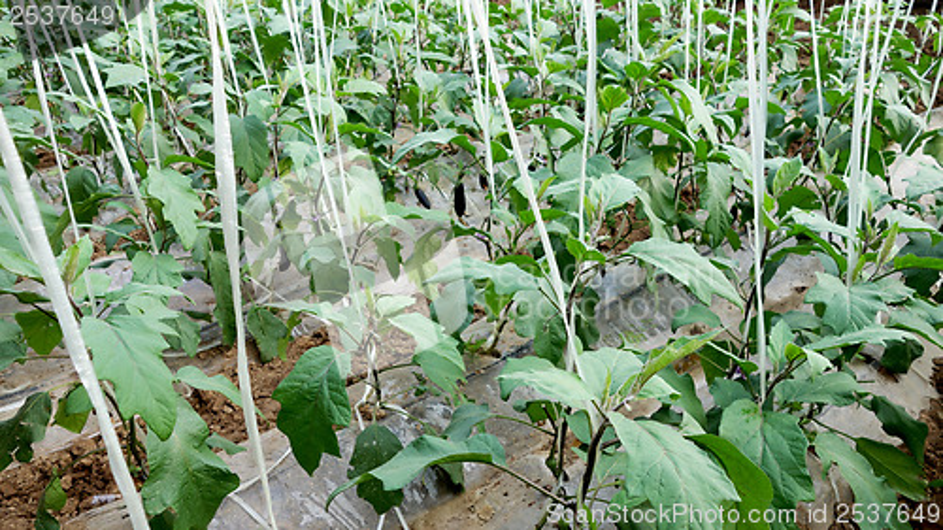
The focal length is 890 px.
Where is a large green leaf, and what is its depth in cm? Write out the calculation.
Location: (427, 459)
Endpoints: (330, 493), (498, 442)
Span in the image = sqrt((498 - 330)^2 + (493 - 442)^2) = 176 px
Actual span ≈ 21.0 cm
Distance = focal length * actual span / span in the image = 890 * 21.0 / 176 = 106.2 cm
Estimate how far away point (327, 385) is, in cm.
113.8
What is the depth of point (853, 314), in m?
1.212
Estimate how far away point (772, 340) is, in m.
1.177
